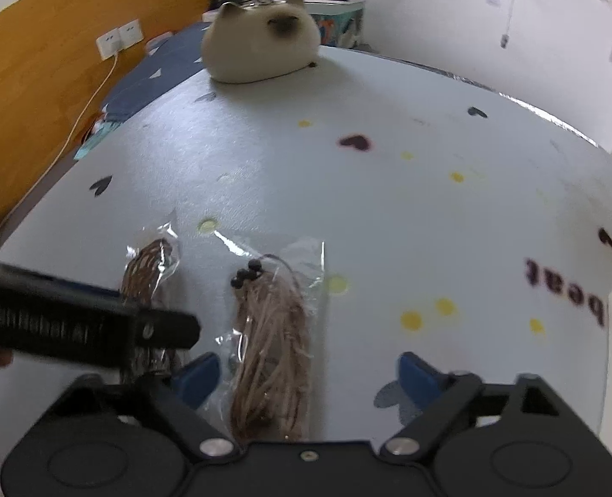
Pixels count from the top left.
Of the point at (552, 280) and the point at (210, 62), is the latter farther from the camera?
yes
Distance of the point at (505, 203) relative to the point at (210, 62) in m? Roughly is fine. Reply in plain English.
I get 0.40 metres.
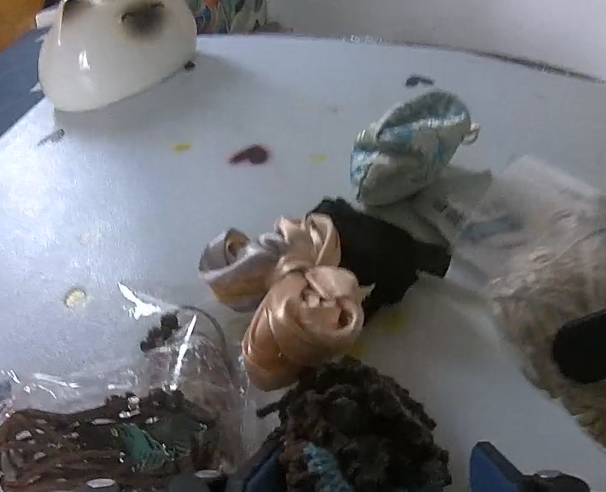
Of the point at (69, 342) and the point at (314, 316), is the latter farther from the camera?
no
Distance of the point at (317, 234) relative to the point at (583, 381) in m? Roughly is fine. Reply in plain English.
I get 0.14 metres.
